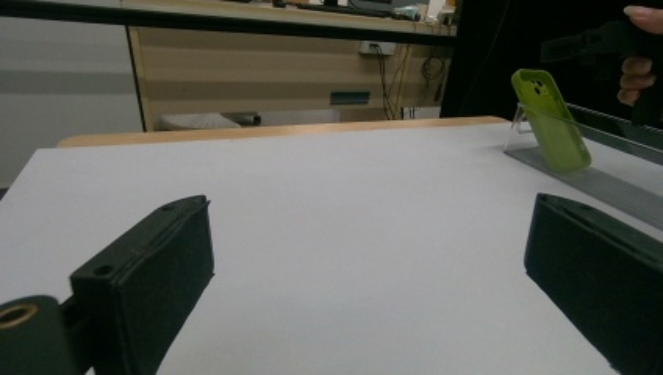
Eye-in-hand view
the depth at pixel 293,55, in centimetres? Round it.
around 146 centimetres
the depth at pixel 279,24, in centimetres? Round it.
around 108 centimetres
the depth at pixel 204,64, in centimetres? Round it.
around 134 centimetres
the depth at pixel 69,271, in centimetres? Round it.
around 22 centimetres
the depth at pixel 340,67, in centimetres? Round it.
around 157 centimetres
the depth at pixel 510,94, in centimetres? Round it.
around 151 centimetres
